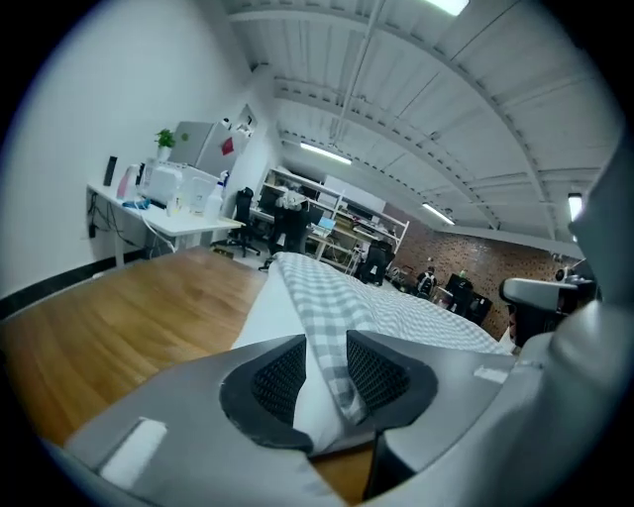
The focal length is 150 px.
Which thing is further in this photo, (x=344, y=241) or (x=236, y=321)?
(x=344, y=241)

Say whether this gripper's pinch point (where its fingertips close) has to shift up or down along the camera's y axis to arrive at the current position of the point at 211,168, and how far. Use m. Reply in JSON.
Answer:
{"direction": "up", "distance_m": 0.873}

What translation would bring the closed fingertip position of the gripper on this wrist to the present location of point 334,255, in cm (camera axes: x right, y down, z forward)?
(36.4, -7.6, 376.3)

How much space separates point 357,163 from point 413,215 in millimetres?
2337

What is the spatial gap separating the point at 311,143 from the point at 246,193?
2259mm

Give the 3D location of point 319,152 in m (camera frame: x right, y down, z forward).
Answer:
(-0.013, -2.235, 2.792)

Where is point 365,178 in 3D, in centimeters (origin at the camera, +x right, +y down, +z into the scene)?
(125.1, -218.2, 379.0)

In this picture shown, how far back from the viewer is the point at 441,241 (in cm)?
403.1

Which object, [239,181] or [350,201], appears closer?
[239,181]

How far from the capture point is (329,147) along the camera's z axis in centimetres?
322.3

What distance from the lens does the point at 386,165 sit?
3009 mm

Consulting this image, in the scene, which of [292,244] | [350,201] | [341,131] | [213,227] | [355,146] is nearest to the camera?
[213,227]

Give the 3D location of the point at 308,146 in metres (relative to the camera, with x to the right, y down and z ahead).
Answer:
(-0.240, -2.322, 2.697)

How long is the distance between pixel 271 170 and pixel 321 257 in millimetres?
2515

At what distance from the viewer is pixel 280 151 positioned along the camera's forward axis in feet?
11.573

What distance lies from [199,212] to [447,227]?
5.760 m

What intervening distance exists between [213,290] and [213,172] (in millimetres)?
1414

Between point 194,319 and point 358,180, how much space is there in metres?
4.431

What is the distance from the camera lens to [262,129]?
6.372 ft

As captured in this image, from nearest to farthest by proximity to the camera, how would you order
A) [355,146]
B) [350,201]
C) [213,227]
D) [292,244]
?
[213,227], [292,244], [355,146], [350,201]

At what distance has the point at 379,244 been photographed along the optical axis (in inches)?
112.50

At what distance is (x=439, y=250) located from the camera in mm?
4022

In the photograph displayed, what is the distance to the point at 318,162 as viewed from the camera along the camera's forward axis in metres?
3.685

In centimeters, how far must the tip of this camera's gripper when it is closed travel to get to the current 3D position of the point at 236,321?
26.6

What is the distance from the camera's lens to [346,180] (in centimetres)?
383.2

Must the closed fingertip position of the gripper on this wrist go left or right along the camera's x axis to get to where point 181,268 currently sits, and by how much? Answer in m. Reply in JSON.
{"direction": "left", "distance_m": 0.397}
